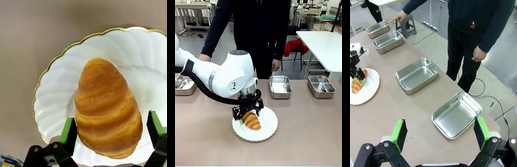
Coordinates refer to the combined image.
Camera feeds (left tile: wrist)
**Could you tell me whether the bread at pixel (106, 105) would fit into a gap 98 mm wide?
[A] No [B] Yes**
B

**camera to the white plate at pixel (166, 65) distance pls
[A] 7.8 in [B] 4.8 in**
B

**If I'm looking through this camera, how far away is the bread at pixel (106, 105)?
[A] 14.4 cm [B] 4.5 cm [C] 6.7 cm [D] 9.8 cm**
D

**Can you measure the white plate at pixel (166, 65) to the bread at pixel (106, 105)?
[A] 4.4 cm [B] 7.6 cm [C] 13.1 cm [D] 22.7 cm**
B

